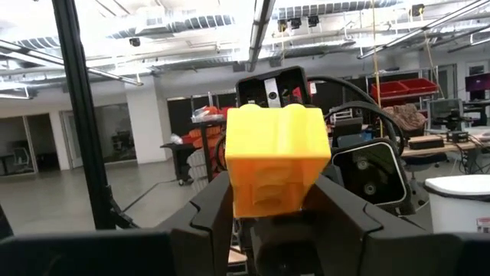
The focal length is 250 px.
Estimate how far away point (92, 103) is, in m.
0.579
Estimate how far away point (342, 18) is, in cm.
426.1
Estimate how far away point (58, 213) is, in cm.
361.9
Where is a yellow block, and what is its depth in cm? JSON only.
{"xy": [278, 148], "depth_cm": 8.0}
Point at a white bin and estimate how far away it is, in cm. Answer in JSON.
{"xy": [458, 192], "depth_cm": 159.7}
